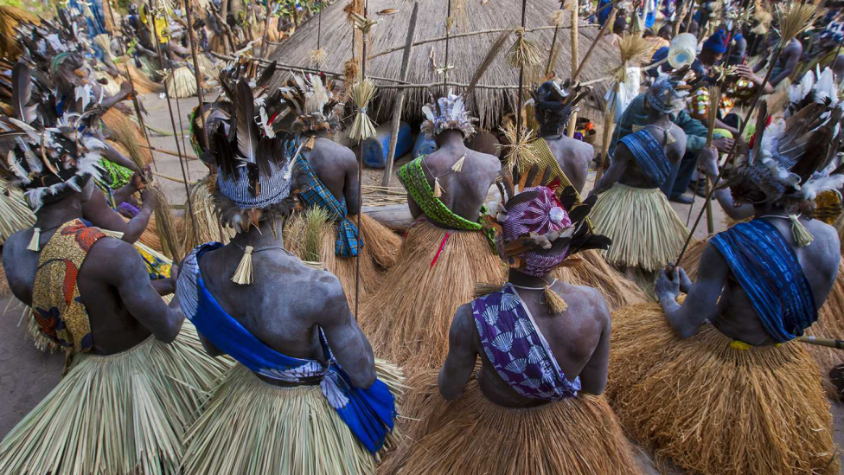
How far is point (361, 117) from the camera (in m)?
1.871
